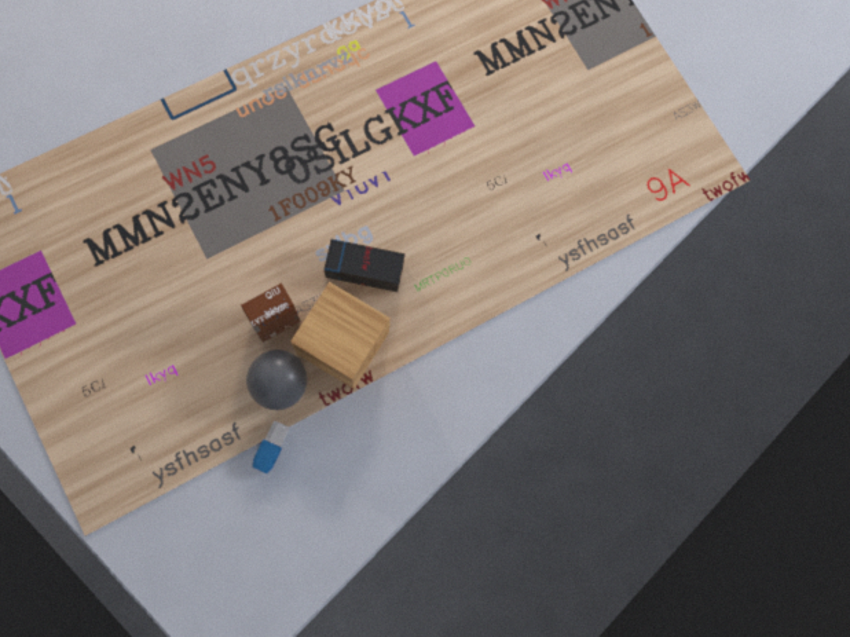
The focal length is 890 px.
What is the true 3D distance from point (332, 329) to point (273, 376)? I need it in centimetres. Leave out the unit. 5
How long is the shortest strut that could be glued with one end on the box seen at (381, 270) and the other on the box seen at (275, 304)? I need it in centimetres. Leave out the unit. 3
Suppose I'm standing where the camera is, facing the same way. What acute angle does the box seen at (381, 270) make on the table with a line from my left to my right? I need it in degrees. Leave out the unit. 11
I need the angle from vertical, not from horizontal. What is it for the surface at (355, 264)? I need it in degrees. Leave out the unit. 90
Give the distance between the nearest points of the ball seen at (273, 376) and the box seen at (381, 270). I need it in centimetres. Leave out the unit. 7
